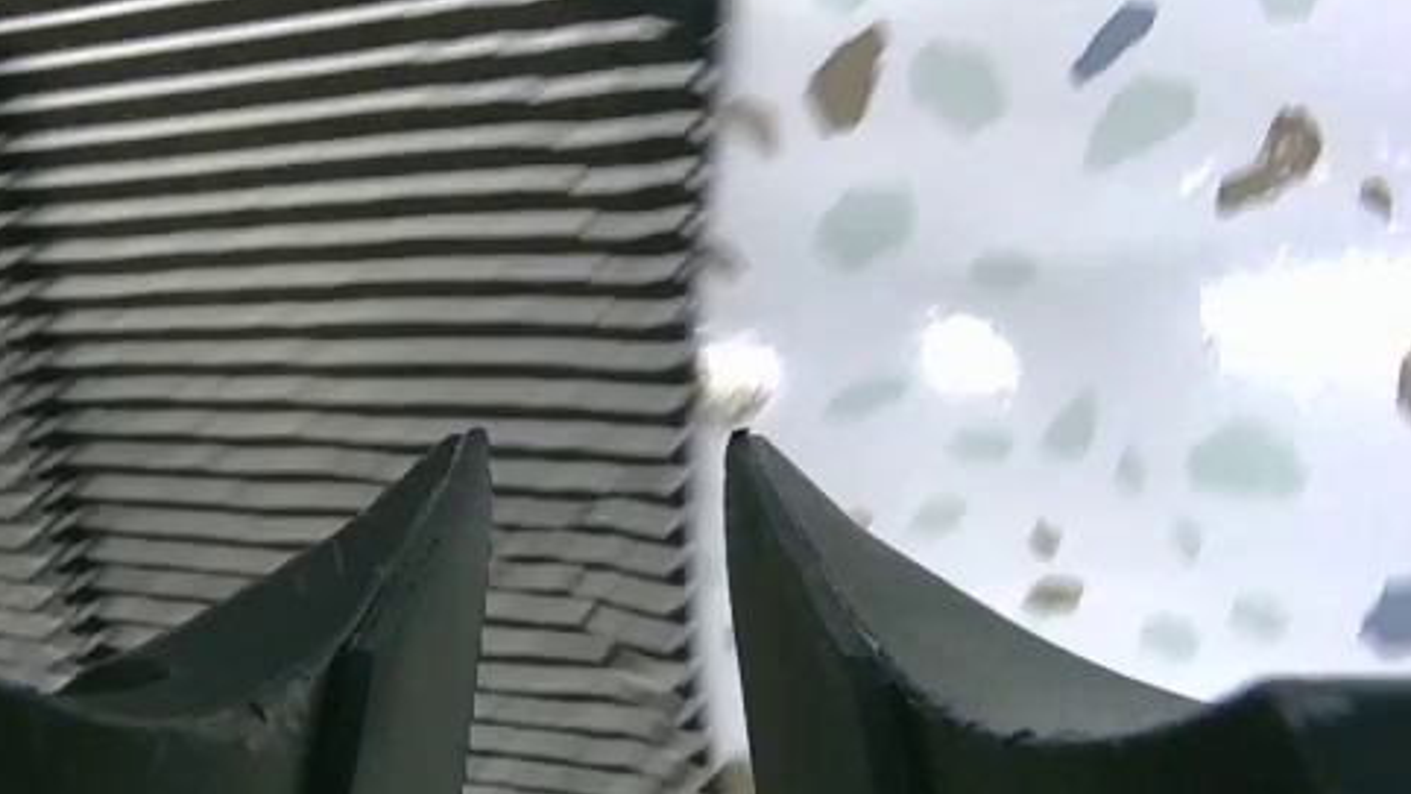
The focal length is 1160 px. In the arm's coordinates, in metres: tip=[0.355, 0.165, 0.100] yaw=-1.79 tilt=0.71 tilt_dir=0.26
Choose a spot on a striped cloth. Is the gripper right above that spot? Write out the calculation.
Striped cloth: pixel (320, 186)
Spot straight below the gripper: (774, 301)
Error right in the picture ≈ -0.105 m
Error up in the picture ≈ 0.019 m
Picture right, in the arm's axes = (cos(yaw), sin(yaw)) = (cos(-1.79), sin(-1.79)) = (-0.217, -0.976)
Picture up, in the arm's axes = (-sin(yaw), cos(yaw)) = (0.976, -0.217)
Move = error right × picture right + error up × picture up = -0.105 × (-0.217, -0.976) + 0.019 × (0.976, -0.217) = (0.041, 0.098) m
Target = tip + move = (0.355, 0.165) + (0.041, 0.098) = (0.396, 0.263) m
Distance to move = √(0.041² + 0.098²) = 0.106 m
Lined up (within 0.02 m)? 0.106 ≥ 0.02, so no
